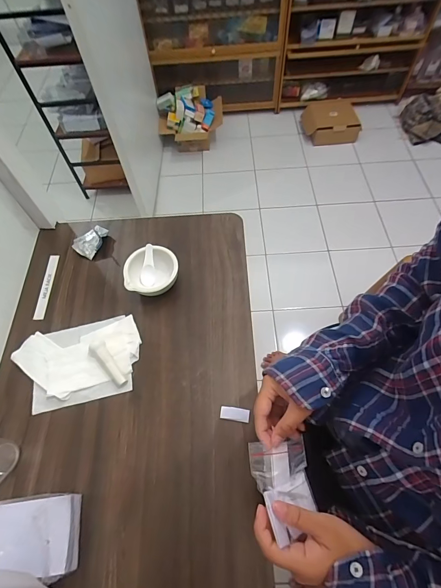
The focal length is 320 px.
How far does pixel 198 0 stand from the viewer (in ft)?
5.532

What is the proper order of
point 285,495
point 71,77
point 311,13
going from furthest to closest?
point 311,13 → point 71,77 → point 285,495

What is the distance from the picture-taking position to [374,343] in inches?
13.49

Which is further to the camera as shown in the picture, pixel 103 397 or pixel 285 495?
pixel 103 397

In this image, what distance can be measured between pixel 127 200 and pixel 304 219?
0.989 metres

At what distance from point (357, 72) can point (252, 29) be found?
717mm

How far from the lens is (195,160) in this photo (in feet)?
6.239

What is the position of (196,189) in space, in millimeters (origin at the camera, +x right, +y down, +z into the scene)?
(-141, -620, 1879)

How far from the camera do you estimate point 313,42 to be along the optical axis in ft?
6.113

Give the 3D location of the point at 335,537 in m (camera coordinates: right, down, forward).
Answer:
(0.105, 0.221, 0.287)

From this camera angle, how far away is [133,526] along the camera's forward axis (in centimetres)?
43.7

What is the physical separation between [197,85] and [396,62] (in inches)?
48.30

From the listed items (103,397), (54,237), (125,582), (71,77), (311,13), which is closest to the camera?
(125,582)

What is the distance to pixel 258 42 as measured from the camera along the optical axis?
1.781 meters

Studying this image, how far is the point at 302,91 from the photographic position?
6.704 feet

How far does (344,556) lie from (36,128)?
2.122 m

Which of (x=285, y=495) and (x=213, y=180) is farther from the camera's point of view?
(x=213, y=180)

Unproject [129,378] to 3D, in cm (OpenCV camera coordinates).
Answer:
(-15.3, 14.2, 53.0)

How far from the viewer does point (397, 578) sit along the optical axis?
0.274 metres

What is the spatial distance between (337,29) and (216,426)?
2280 mm

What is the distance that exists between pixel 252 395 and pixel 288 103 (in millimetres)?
2184

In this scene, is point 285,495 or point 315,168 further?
point 315,168

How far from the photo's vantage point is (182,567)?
0.415 m
